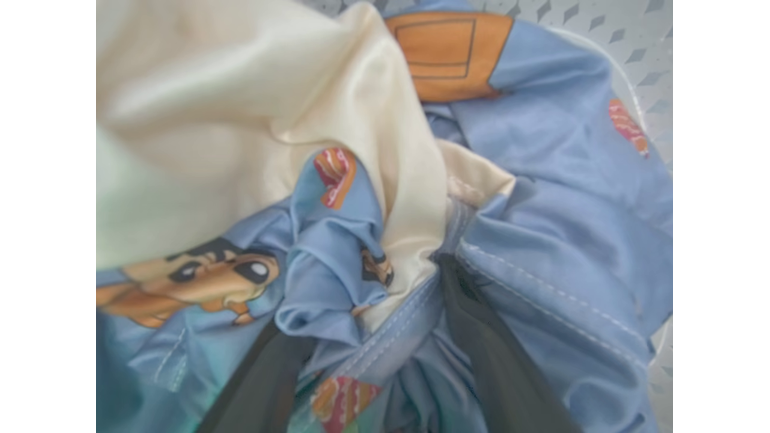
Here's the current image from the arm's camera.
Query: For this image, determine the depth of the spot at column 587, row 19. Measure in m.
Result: Approximately 0.092 m
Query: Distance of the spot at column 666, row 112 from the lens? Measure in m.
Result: Approximately 0.092 m
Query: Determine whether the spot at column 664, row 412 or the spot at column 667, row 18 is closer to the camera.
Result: The spot at column 667, row 18
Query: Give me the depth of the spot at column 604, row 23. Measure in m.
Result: Approximately 0.090 m
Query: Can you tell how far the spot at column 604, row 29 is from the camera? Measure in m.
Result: Approximately 0.091 m
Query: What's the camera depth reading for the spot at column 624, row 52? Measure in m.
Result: Approximately 0.092 m
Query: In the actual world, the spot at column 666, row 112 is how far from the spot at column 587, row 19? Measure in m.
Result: Approximately 0.038 m
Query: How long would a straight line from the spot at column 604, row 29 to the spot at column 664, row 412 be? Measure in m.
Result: Approximately 0.138 m
